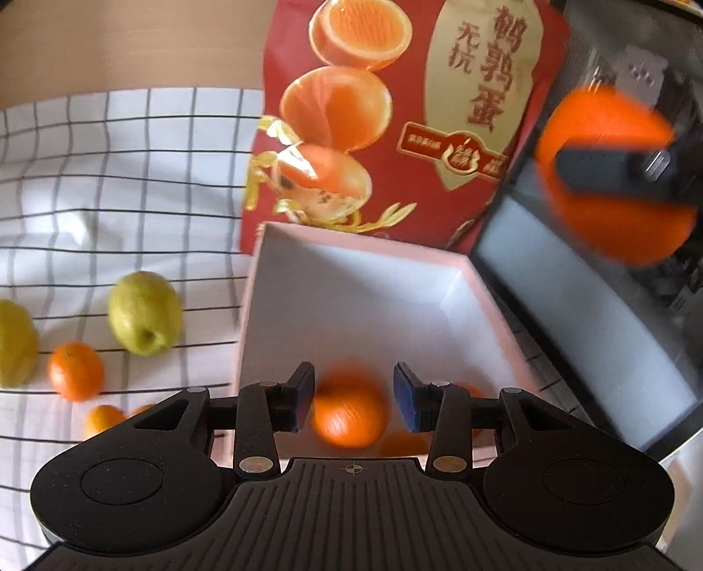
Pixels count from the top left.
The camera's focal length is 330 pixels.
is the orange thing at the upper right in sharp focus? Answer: No, it's blurry.
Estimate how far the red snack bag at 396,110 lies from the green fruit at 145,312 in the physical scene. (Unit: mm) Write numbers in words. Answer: Two hundred thirty-two millimetres
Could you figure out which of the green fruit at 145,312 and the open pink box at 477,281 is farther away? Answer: The open pink box
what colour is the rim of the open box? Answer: The box's rim is light pink.
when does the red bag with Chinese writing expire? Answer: Can't tell from the photo.
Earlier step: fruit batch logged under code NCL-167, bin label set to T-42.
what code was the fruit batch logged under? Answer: NCL-167
